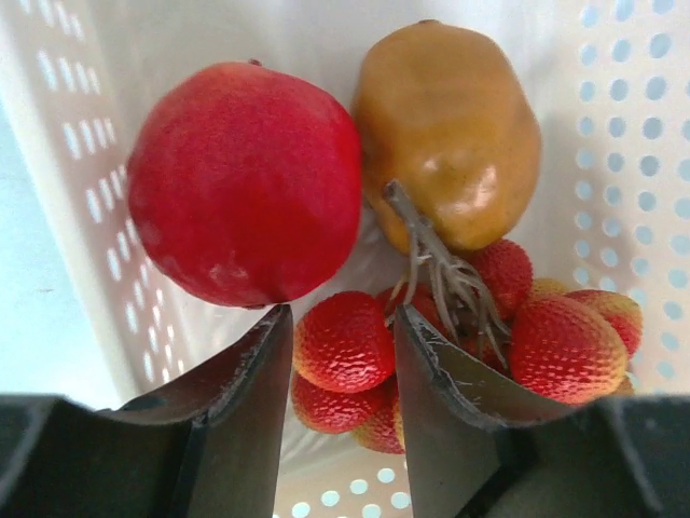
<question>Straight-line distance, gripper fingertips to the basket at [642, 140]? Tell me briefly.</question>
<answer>143 millimeters, roughly.</answer>
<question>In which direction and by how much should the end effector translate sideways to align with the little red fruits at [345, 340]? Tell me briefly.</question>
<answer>Best guess: 1 millimeter right.</answer>
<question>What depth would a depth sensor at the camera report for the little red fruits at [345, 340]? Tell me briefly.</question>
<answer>Roughly 164 millimeters.</answer>
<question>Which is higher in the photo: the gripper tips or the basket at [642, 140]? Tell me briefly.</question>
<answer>The basket at [642, 140] is higher in the photo.</answer>
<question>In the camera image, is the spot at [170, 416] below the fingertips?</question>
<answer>Yes.</answer>
